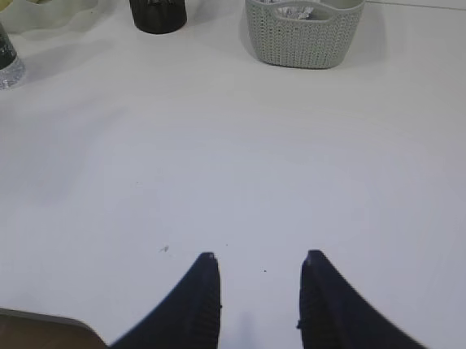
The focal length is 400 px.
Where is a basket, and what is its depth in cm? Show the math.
Pixel: (315, 42)
Opposite edges: (250, 34), (354, 34)
Span in pixels = 354 - 250 = 104 px
Physical span ≈ 13.3 cm
Distance = focal length * physical span / span in pixels = 400 * 13.3 / 104 = 51.2 cm
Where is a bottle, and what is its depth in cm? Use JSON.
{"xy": [11, 65], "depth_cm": 50.1}
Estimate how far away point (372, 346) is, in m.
0.071
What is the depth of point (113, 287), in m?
0.345
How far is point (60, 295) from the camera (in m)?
0.340
